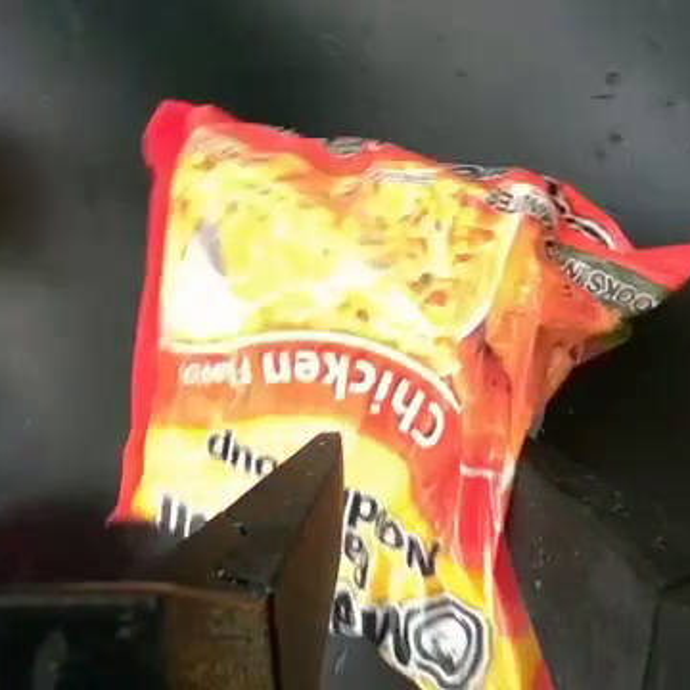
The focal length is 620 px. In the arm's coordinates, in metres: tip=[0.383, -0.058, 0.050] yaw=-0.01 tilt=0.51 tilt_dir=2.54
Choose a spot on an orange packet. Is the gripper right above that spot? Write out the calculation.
Orange packet: pixel (416, 574)
Where the gripper would land: (423, 459)
Gap right in the picture ≈ 0.000 m
Gap up in the picture ≈ -0.019 m
Picture right, in the arm's axes = (cos(yaw), sin(yaw)) = (cos(-0.01), sin(-0.01)) = (1.000, -0.010)
Picture up, in the arm's axes = (-sin(yaw), cos(yaw)) = (0.010, 1.000)
Move = gap right * picture right + gap up * picture up = 0.000 * (1.000, -0.010) + (-0.019) * (0.010, 1.000) = (0.000, -0.019) m
New position = tip + move = (0.383, -0.058) + (0.000, -0.019) = (0.383, -0.077) m
Distance to move = sqrt(0.000^2 + (-0.019)^2) = 0.019 m
Lined up (within 0.02 m)? 0.019 < 0.02, so yes
